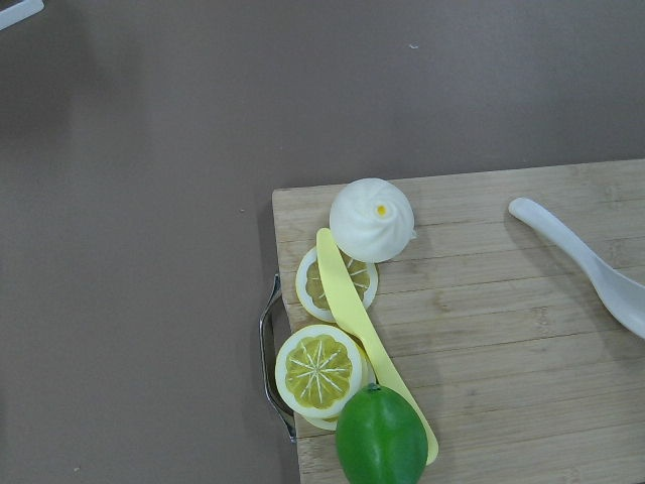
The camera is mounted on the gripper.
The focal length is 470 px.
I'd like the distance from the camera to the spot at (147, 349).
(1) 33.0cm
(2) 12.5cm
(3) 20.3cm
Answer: 1
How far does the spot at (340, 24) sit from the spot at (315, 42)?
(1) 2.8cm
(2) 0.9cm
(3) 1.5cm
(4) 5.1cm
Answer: 1
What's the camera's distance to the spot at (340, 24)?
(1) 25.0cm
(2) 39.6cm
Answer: 2
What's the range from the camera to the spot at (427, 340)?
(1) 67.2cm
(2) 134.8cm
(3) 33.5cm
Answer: 3
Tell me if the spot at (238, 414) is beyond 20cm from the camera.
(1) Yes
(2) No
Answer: 1
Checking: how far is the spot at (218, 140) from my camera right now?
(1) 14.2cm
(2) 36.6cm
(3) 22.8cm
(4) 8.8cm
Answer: 2
